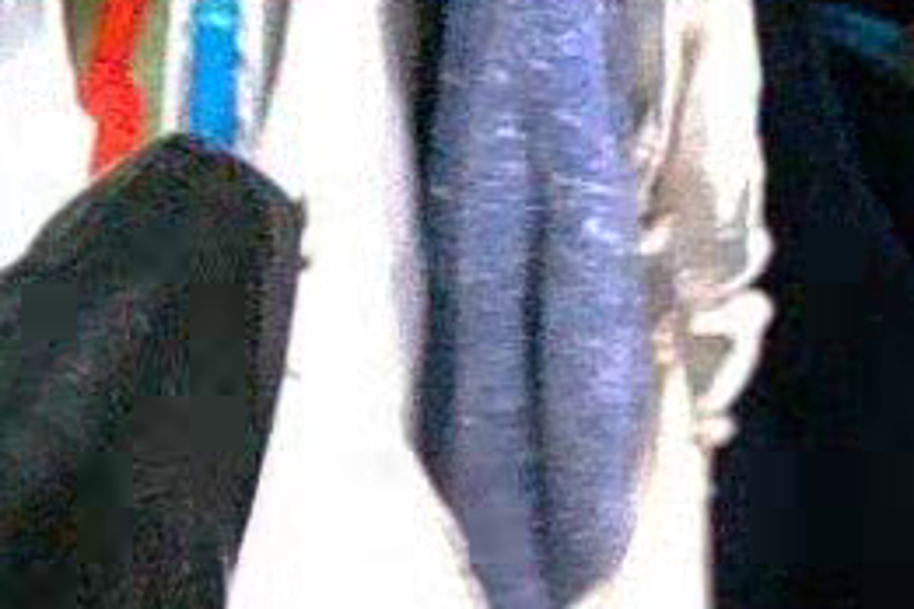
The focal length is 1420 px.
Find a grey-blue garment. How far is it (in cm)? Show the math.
Pixel: (534, 274)
Endpoints: (424, 246), (638, 249)
Size in pixels = sqrt((638 - 424)**2 + (249 - 246)**2) = 214 px
Actual size ~ 2.8 cm
Depth = focal length * actual size / size in pixels = 1420 * 2.8 / 214 = 18.6 cm
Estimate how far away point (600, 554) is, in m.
0.193
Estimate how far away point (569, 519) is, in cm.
19.0
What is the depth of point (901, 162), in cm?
34.3
